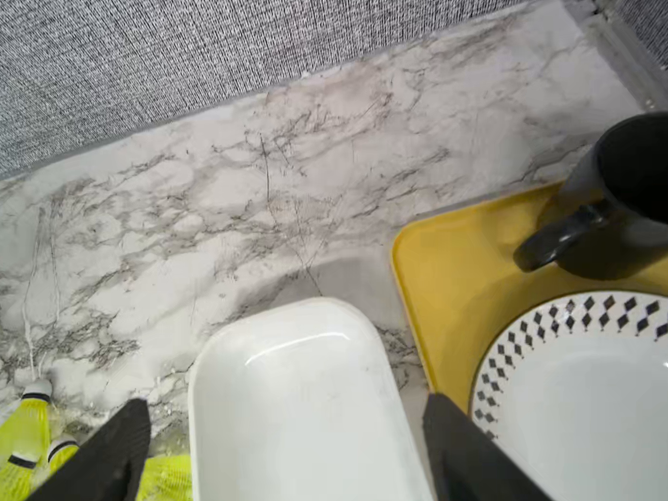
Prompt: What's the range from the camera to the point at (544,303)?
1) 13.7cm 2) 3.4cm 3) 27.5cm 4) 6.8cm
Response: 3

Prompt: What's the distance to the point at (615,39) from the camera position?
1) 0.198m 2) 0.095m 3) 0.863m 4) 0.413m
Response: 4

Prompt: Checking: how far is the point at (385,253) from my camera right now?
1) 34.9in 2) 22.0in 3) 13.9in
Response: 3

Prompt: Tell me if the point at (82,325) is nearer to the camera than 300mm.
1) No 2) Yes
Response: 1

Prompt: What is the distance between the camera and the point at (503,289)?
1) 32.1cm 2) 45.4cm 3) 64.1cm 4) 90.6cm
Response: 1

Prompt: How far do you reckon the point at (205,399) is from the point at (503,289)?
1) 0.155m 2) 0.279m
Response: 2

